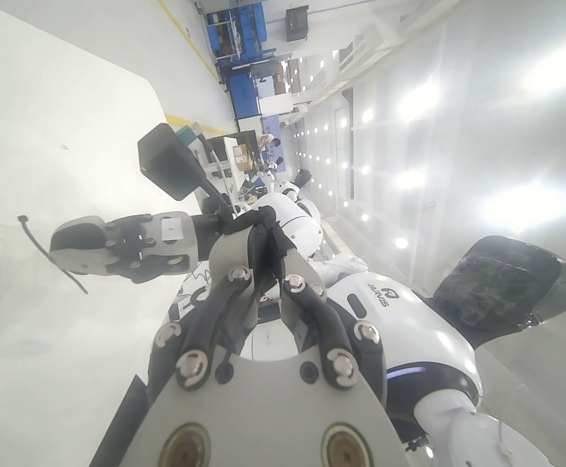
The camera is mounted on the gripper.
Q1. i need the depth for the point at column 68, row 382
[A] 279 mm [B] 53 mm [C] 92 mm [D] 160 mm
A1. [A] 279 mm

Q2. quick check: the point at column 88, row 160 or the point at column 399, row 129 closer to cam?
[A] the point at column 88, row 160 [B] the point at column 399, row 129
A2. [A] the point at column 88, row 160

Q3. What's the camera depth reading for the point at column 495, row 149?
[A] 2050 mm [B] 3052 mm [C] 4543 mm
A3. [B] 3052 mm

Q4. How far is the point at column 239, row 364 from where the picture was taken?
[A] 63 mm [B] 7 mm [C] 14 mm [D] 29 mm
A4. [A] 63 mm

Q5. camera to the point at column 309, row 153 distance pls
[A] 2510 mm [B] 11386 mm [C] 4155 mm [D] 6879 mm
A5. [D] 6879 mm

Q6. For this image, determine the depth of the point at column 51, row 222.
[A] 207 mm [B] 301 mm
A6. [B] 301 mm

